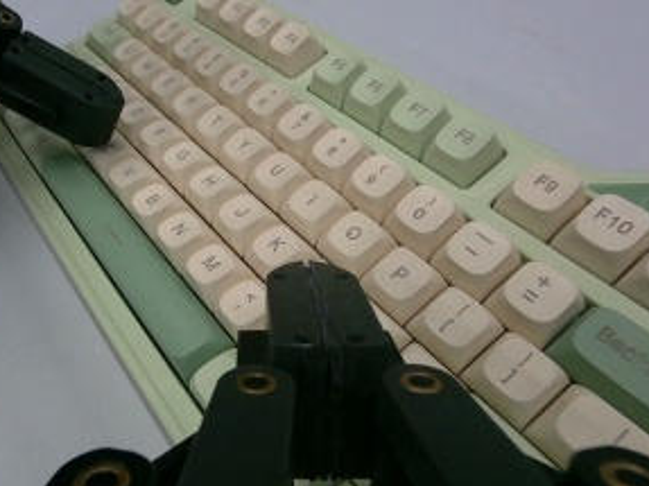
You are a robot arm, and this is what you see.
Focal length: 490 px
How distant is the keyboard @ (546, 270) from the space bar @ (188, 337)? Roughly 3.8 in in a straight line.
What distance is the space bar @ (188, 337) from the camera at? About 5.6 in.
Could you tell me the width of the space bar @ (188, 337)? Just about 0.7 in.
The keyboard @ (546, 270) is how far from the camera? That's 4.9 in.
